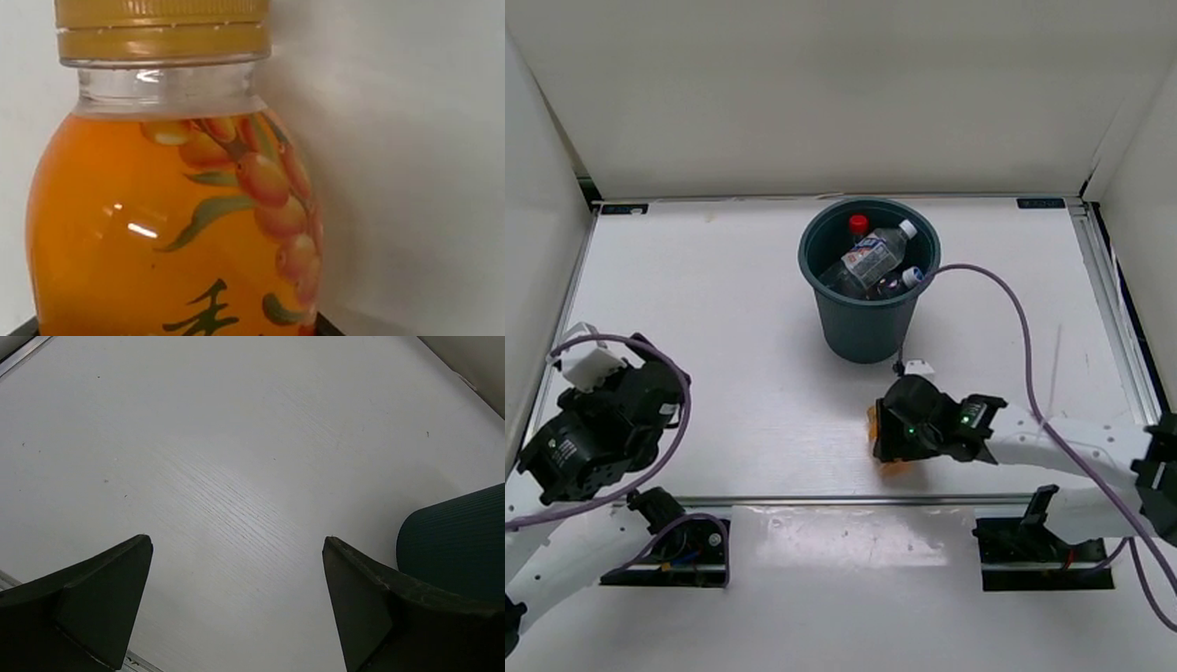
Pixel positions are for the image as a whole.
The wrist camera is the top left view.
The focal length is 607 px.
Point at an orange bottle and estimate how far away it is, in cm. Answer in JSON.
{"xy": [170, 279], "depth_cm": 9.9}
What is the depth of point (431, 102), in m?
0.13
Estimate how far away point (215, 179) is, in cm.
9.8
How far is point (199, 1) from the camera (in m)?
0.10
